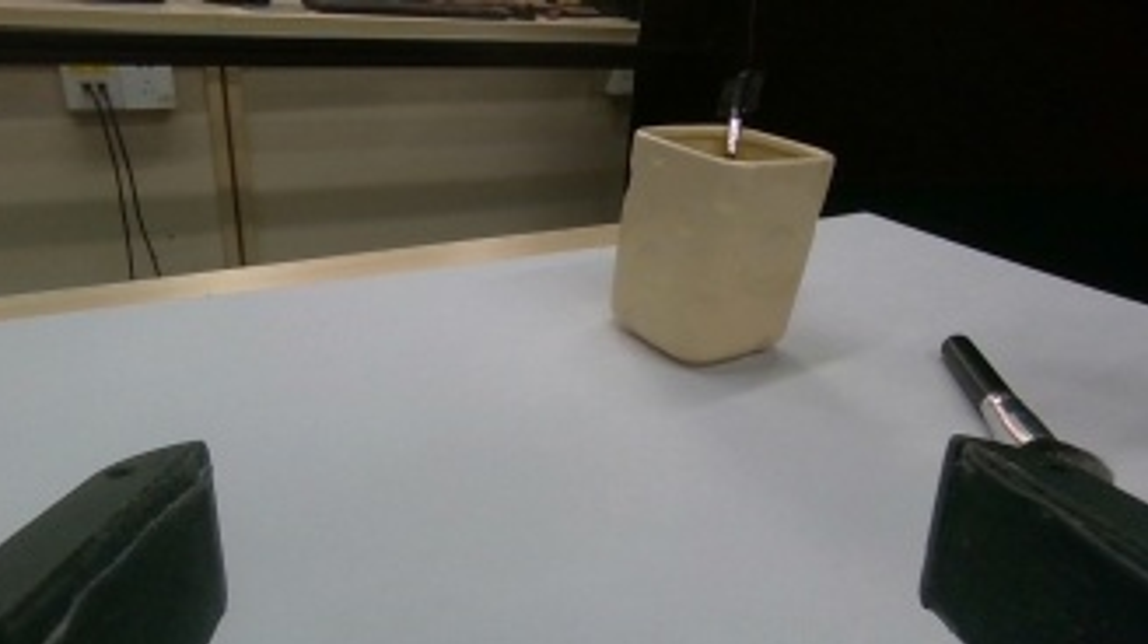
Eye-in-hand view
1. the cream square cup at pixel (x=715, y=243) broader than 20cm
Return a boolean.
False
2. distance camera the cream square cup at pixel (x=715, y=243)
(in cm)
37cm
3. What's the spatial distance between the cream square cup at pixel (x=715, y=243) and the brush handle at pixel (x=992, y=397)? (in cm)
16cm
